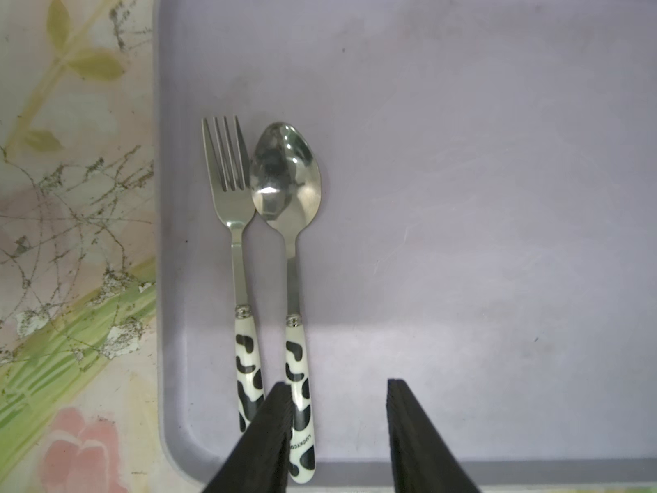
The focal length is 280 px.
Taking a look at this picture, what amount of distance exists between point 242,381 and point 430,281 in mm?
121

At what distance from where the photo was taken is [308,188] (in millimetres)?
155

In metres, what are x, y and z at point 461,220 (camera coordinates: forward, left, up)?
(0.160, -0.079, 0.014)

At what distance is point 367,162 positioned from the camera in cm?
15.8

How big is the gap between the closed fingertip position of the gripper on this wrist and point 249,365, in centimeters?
8.0

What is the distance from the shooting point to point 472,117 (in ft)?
0.508

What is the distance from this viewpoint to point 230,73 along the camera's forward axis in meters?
0.155

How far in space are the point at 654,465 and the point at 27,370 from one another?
1.278ft

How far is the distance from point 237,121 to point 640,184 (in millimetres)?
239

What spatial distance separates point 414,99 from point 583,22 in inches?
4.21

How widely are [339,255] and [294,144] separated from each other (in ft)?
0.207

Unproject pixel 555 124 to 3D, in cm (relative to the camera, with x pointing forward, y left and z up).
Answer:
(15.4, -13.3, 6.7)

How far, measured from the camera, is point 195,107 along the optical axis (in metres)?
0.156

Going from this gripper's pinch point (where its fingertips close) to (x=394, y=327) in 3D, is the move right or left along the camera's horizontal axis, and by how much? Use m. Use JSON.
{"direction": "right", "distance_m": 0.035}

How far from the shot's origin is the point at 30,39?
0.514ft

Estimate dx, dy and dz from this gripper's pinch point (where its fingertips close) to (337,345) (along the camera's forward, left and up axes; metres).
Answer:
(0.071, -0.001, -0.007)

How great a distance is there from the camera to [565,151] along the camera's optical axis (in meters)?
0.156

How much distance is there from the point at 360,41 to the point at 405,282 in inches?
5.16

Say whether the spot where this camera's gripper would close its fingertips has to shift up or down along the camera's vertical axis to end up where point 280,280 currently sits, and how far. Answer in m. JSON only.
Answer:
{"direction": "up", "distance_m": 0.030}

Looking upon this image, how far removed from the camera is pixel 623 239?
160mm

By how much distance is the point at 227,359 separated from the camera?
168mm

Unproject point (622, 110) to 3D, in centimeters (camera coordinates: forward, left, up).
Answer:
(15.3, -17.3, 7.5)
